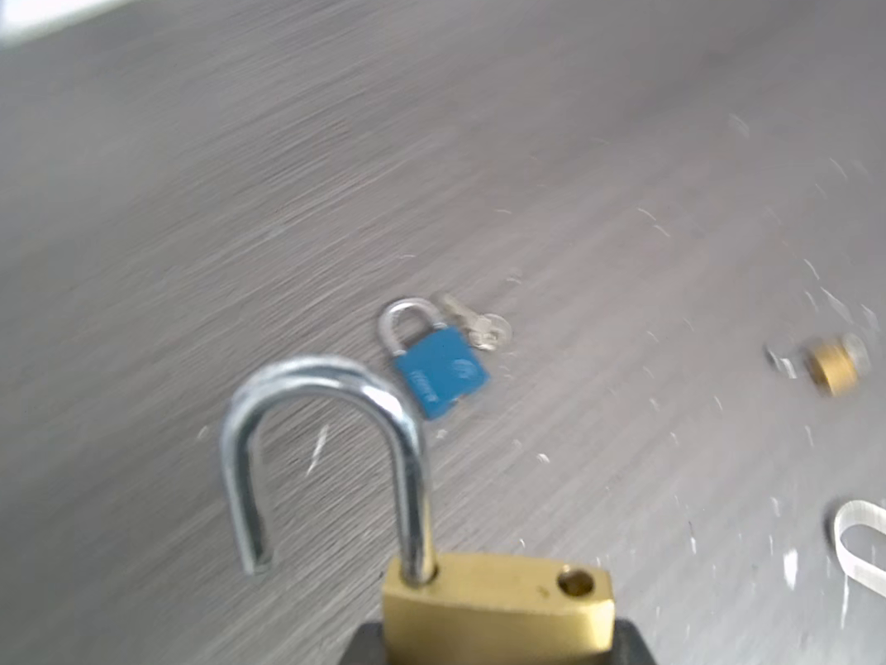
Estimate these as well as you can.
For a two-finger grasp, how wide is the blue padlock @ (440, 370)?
~3.7 cm.
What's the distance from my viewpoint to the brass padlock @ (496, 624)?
~8.3 cm.
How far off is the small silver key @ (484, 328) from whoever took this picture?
~30.9 cm.
